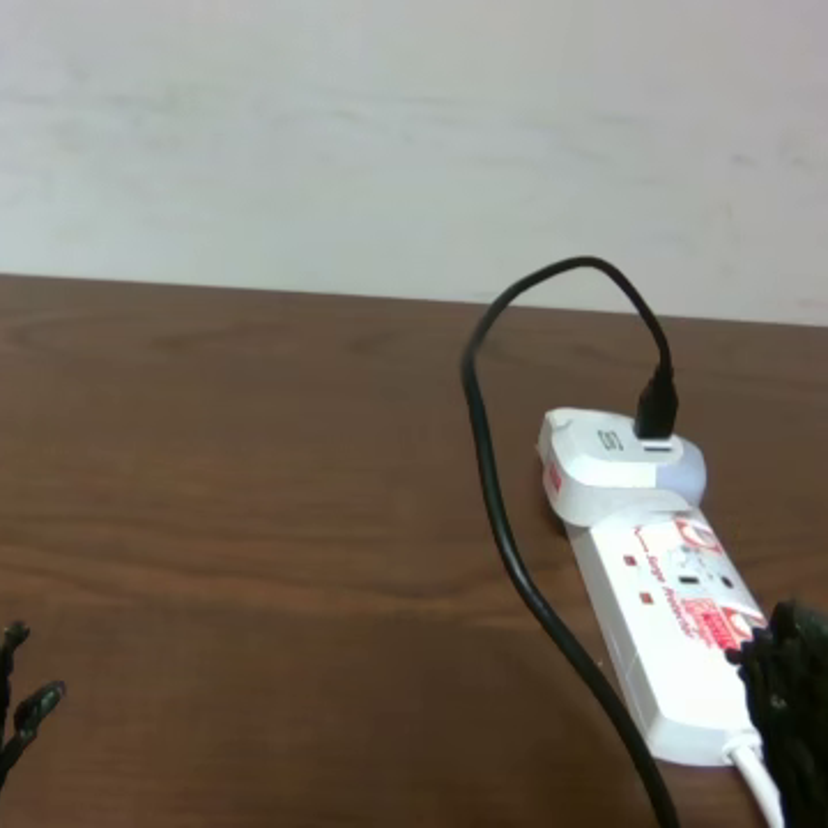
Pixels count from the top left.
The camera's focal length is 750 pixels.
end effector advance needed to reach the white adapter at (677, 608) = 17.6 cm
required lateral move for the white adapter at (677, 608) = right
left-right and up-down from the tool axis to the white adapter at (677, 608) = right 12.8 cm, down 13.2 cm
